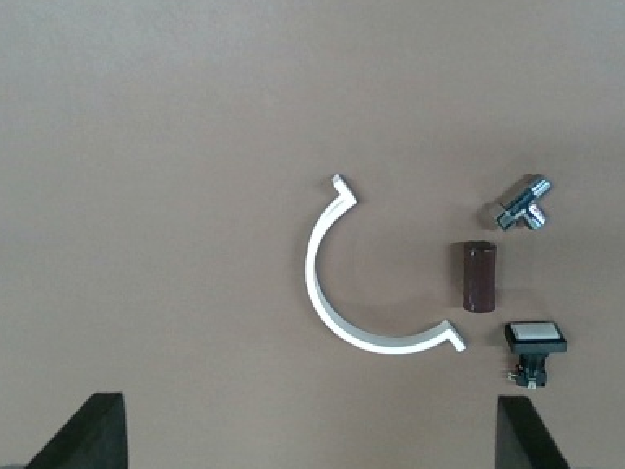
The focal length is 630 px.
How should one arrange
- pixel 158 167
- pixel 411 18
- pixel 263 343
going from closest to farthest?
pixel 411 18, pixel 158 167, pixel 263 343

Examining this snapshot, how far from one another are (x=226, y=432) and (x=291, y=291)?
0.16 m

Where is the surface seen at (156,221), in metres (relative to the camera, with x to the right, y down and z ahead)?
(-0.143, -0.013, 0.590)

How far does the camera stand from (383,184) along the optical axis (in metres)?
0.57

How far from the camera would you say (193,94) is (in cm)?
55.8

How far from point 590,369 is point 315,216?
0.31 metres

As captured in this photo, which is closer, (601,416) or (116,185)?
(116,185)

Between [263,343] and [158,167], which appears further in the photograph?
[263,343]

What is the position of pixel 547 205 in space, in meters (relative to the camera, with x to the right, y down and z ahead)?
(0.217, -0.027, 0.568)

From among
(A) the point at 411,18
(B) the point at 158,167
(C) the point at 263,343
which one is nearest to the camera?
(A) the point at 411,18

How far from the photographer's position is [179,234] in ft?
1.94

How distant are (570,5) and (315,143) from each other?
25.3 cm

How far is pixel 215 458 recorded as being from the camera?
653 mm

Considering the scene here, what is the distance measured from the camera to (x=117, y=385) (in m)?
0.64

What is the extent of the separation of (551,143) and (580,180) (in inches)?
1.78

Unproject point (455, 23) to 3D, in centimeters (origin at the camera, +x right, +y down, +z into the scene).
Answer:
(12.4, -18.4, 53.0)

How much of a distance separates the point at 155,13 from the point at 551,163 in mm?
376

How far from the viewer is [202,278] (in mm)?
603

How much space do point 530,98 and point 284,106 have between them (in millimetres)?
219

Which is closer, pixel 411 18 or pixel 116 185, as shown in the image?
pixel 411 18

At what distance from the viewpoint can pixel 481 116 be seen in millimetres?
549

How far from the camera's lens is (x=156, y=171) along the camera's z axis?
22.76 inches

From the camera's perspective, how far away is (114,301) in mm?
613
